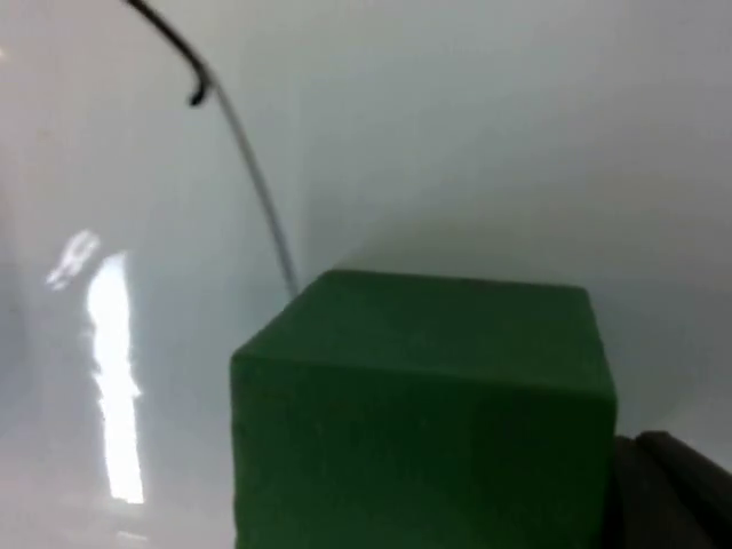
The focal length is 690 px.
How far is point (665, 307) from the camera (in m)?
0.131
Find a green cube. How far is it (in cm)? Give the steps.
Pixel: (423, 412)
Edge pixels: (232, 410), (615, 410)
Apparent size = 615 - 232 = 383 px
Actual size ~ 5.4 cm
Distance = focal length * actual size / apparent size = 690 * 5.4 / 383 = 9.7 cm
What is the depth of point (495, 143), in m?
0.131
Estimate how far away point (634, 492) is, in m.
0.095
